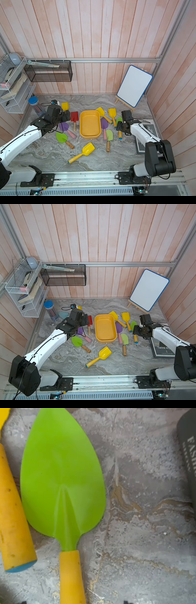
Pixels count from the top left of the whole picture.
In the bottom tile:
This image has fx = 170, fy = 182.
Camera-to-point at (144, 512) range? Roughly is fine.
roughly 15 centimetres
20 centimetres — is the green shovel @ (62, 475) closer than that to the camera?
yes
Under 8.5 centimetres from the camera, the yellow shovel @ (5, 516)?
no
Give me the direct distance from the yellow shovel @ (5, 516) to the green shovel @ (62, 475). Roughly is fine.
roughly 6 centimetres
What's the depth of the point at (109, 487) in this frame? Roughly is fine.
roughly 15 centimetres
What's the z-distance of the point at (18, 451) from the camera? Roughly is fine.
roughly 15 centimetres
I'd like the distance from the camera to the point at (59, 479). Roughly is fine.
roughly 14 centimetres
